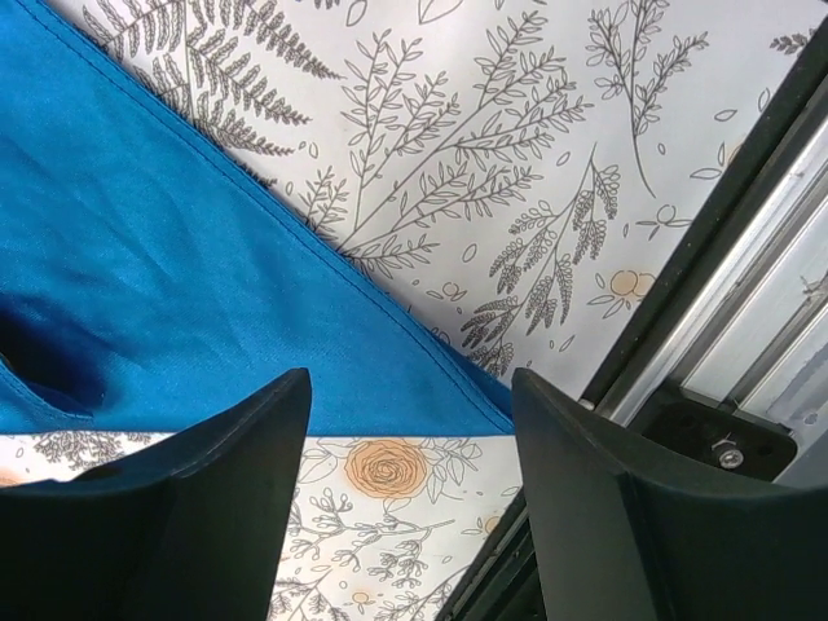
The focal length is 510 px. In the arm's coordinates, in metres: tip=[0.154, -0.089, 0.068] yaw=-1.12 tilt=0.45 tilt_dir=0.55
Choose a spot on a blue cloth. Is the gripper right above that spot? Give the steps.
Blue cloth: pixel (162, 285)
Where the gripper would land: (419, 300)
Error right in the picture ≈ -0.103 m
Error up in the picture ≈ 0.007 m
Picture right, in the arm's axes = (cos(yaw), sin(yaw)) = (cos(-1.12), sin(-1.12)) = (0.436, -0.900)
Picture up, in the arm's axes = (-sin(yaw), cos(yaw)) = (0.900, 0.436)
Move = error right × picture right + error up × picture up = -0.103 × (0.436, -0.900) + 0.007 × (0.900, 0.436) = (-0.039, 0.096) m
Target = tip + move = (0.154, -0.089) + (-0.039, 0.096) = (0.115, 0.007) m
Length of the move = √((-0.039)² + 0.096²) = 0.104 m
Lined up (within 0.02 m)? 0.104 ≥ 0.02, so no
